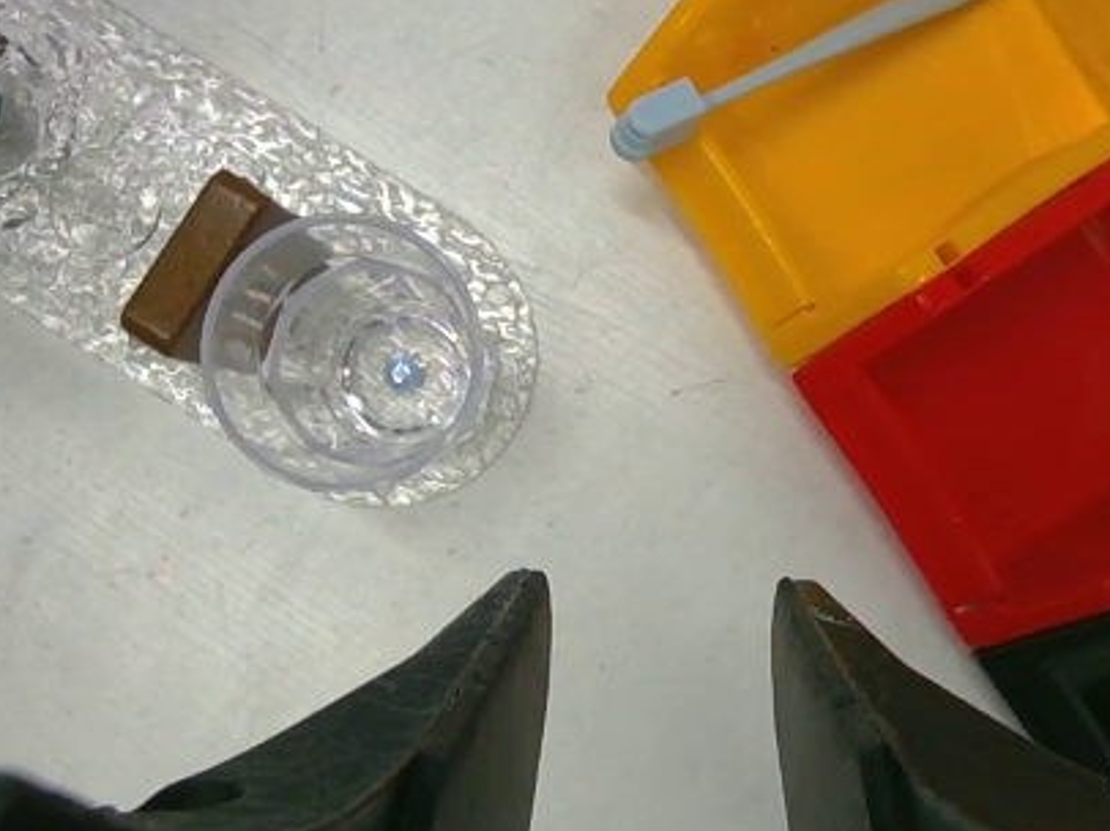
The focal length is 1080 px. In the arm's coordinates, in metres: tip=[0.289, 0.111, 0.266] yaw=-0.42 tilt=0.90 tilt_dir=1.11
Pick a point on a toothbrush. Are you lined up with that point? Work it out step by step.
Toothbrush: pixel (813, 53)
Spot straight below the gripper: (637, 533)
Error right in the picture ≈ 0.062 m
Error up in the picture ≈ 0.173 m
Picture right, in the arm's axes = (cos(yaw), sin(yaw)) = (cos(-0.42), sin(-0.42)) = (0.913, -0.408)
Picture up, in the arm's axes = (-sin(yaw), cos(yaw)) = (0.408, 0.913)
Move = error right × picture right + error up × picture up = 0.062 × (0.913, -0.408) + 0.173 × (0.408, 0.913) = (0.127, 0.133) m
New position = tip + move = (0.289, 0.111) + (0.127, 0.133) = (0.416, 0.244) m
Length of the move = √(0.127² + 0.133²) = 0.184 m
Lined up (within 0.02 m)? 0.184 ≥ 0.02, so no
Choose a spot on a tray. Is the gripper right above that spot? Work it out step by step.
Tray: pixel (86, 173)
Spot straight below the gripper: (637, 533)
Error right in the picture ≈ -0.210 m
Error up in the picture ≈ 0.137 m
Picture right, in the arm's axes = (cos(yaw), sin(yaw)) = (cos(-0.42), sin(-0.42)) = (0.913, -0.408)
Picture up, in the arm's axes = (-sin(yaw), cos(yaw)) = (0.408, 0.913)
Move = error right × picture right + error up × picture up = -0.210 × (0.913, -0.408) + 0.137 × (0.408, 0.913) = (-0.136, 0.211) m
New position = tip + move = (0.289, 0.111) + (-0.136, 0.211) = (0.153, 0.322) m
Length of the move = √((-0.136)² + 0.211²) = 0.251 m
Lined up (within 0.02 m)? 0.251 ≥ 0.02, so no
